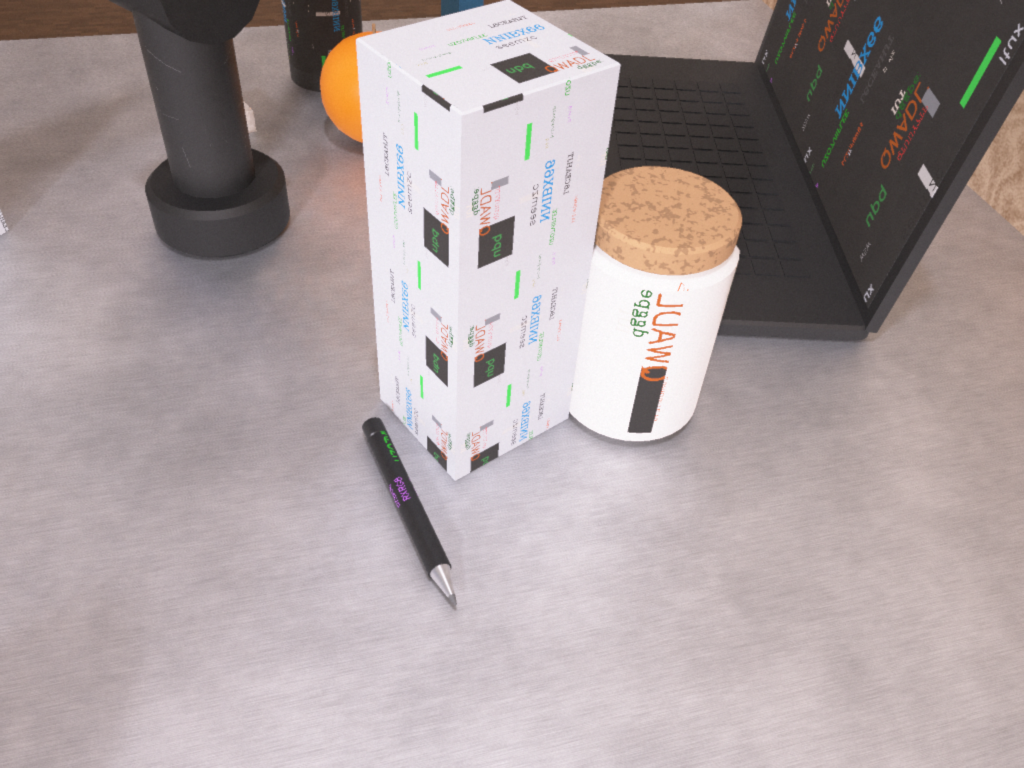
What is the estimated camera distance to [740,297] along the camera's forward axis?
1.803 feet

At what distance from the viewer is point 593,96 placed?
0.344 meters

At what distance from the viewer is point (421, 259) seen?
37.8 cm

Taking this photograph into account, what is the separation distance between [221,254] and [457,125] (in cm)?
29.8

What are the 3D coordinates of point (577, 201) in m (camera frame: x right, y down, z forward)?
(0.028, -0.077, 0.377)

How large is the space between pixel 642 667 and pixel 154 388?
29.5 cm

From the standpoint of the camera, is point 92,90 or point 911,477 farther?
point 92,90

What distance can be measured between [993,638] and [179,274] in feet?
1.595

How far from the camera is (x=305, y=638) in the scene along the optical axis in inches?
15.14

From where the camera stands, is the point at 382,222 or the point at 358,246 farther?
the point at 358,246

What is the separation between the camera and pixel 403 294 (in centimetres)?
40.7

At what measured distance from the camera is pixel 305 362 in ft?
1.656

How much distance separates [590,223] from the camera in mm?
392

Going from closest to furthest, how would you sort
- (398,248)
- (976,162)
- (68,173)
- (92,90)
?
(398,248) → (976,162) → (68,173) → (92,90)

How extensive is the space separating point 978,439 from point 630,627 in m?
0.238

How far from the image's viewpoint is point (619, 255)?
1.303ft

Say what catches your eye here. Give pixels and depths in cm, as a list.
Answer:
- marker [410,506]: 42.4 cm

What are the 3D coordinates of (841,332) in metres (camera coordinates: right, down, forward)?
(0.199, -0.031, 0.538)
